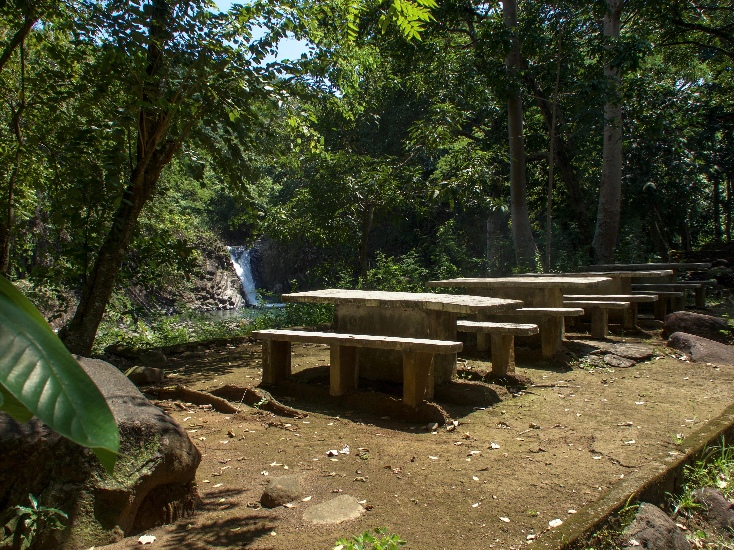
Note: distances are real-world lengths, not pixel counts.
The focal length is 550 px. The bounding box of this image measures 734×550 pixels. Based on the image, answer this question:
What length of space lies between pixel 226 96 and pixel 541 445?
4.01 m

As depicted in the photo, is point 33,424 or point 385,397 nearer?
point 33,424

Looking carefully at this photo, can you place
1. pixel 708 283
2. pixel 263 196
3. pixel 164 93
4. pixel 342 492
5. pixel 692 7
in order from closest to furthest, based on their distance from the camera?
pixel 342 492
pixel 164 93
pixel 708 283
pixel 692 7
pixel 263 196

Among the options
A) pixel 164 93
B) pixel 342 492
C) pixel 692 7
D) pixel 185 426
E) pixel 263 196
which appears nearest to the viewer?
pixel 342 492

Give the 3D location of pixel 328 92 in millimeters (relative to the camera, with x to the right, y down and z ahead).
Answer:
(-539, -2558, 7709)

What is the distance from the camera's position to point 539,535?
7.60 feet

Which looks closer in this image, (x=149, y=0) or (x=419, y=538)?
(x=419, y=538)

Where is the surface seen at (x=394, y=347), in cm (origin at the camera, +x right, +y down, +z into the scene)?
(20, 52, 399)

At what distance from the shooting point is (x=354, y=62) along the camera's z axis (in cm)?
692

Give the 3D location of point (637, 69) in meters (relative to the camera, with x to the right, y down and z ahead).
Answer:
(4.58, -3.49, 9.48)

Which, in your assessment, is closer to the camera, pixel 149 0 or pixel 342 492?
pixel 342 492

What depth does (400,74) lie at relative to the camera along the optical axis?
1189cm

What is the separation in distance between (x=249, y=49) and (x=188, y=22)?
63 cm

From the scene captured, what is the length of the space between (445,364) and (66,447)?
3.08m

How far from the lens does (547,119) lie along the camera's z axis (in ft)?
39.3

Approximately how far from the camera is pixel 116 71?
15.5 feet

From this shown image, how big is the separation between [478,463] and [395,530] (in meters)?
0.94

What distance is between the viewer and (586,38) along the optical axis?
12732 millimetres

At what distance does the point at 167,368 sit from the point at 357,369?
99.0 inches

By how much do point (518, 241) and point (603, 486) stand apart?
8.80 metres

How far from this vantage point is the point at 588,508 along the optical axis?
2450 mm

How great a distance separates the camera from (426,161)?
61.4 feet

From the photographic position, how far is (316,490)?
2.85 m
